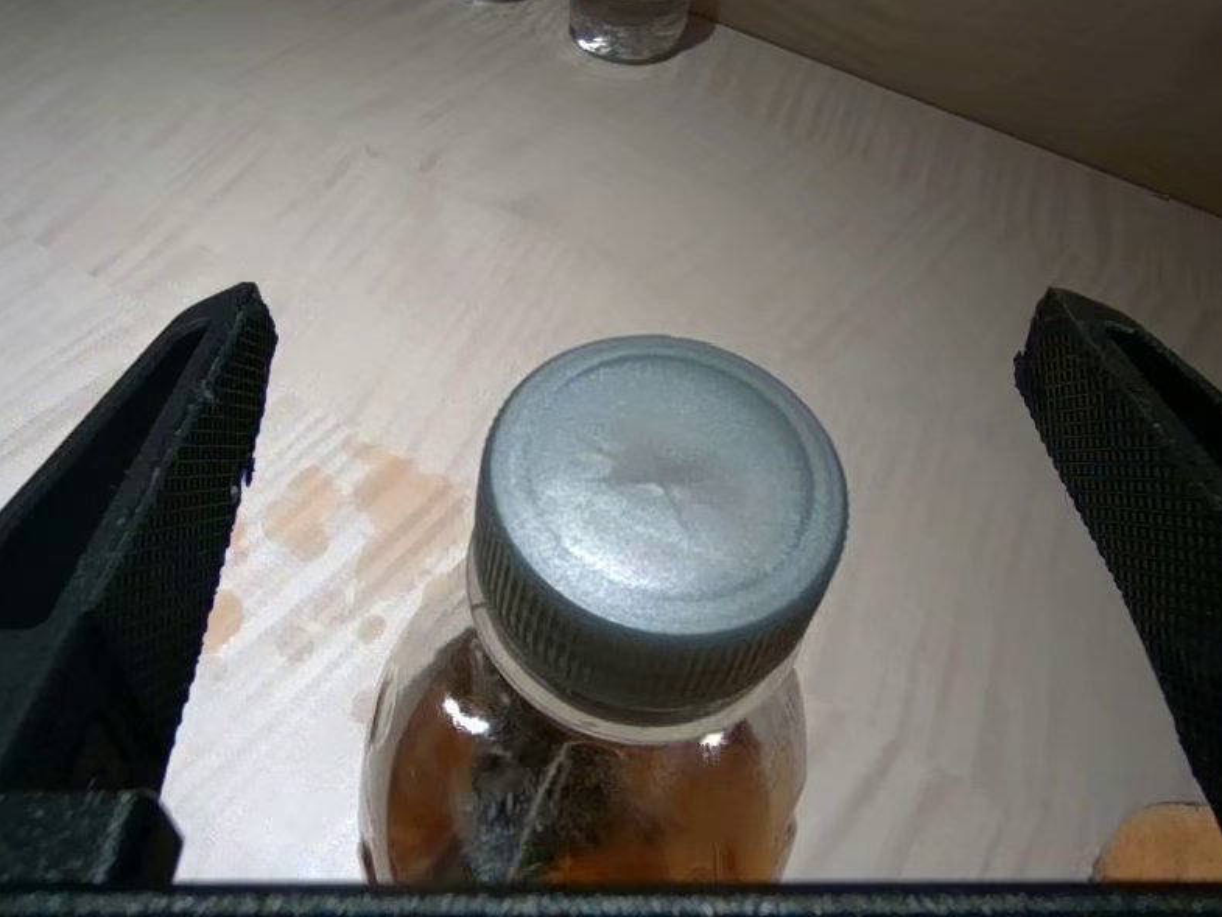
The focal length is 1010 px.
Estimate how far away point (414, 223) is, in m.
0.436
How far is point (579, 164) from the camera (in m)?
0.473
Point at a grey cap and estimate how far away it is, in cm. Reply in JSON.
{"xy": [665, 491], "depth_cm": 8.3}
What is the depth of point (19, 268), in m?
0.403
